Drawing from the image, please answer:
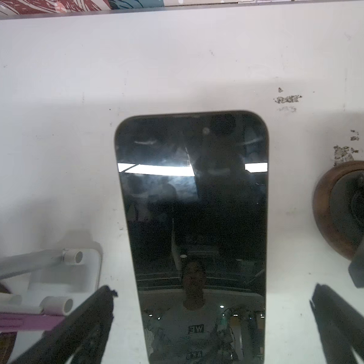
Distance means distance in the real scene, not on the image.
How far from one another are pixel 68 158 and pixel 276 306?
0.868ft

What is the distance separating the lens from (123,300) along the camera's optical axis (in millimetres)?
205

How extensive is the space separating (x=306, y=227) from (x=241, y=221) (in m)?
0.125

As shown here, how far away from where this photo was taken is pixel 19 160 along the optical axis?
0.276 m

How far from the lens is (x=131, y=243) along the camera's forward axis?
4.51 inches

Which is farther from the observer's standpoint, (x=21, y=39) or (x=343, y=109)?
(x=21, y=39)

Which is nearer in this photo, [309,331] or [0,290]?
[309,331]

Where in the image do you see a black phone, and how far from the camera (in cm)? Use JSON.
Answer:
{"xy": [192, 205], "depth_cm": 10.1}

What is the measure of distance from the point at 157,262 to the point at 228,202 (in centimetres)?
5.0

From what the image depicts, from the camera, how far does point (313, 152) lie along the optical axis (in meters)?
0.197

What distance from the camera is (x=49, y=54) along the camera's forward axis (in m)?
0.316

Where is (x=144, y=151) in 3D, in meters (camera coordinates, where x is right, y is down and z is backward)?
(-0.016, -0.013, -0.097)

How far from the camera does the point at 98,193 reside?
0.790 ft

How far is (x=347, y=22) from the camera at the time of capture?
0.228m

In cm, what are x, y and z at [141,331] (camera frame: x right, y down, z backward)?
(-3.4, 12.6, -19.4)

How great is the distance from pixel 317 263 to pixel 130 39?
341 mm

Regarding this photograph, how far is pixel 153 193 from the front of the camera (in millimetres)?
103

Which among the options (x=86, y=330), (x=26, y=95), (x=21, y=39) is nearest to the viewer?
(x=86, y=330)
